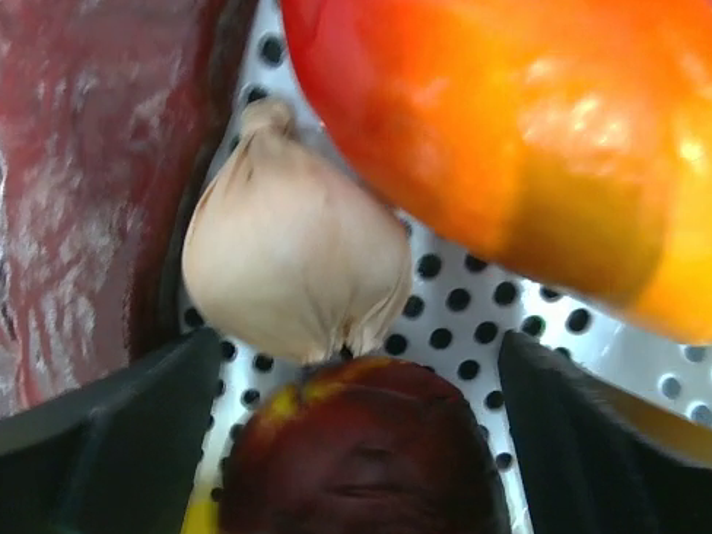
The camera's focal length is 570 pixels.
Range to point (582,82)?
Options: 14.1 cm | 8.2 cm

8.2 cm

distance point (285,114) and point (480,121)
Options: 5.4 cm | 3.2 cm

5.4 cm

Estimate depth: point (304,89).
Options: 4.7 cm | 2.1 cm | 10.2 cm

10.2 cm

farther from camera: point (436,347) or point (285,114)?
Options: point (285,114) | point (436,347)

point (436,347)

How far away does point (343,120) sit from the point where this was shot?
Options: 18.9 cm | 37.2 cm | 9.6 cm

9.6 cm

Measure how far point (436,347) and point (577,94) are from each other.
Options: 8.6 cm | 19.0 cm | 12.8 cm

8.6 cm

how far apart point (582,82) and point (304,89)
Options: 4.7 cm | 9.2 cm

4.7 cm

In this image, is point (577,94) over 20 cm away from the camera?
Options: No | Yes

No

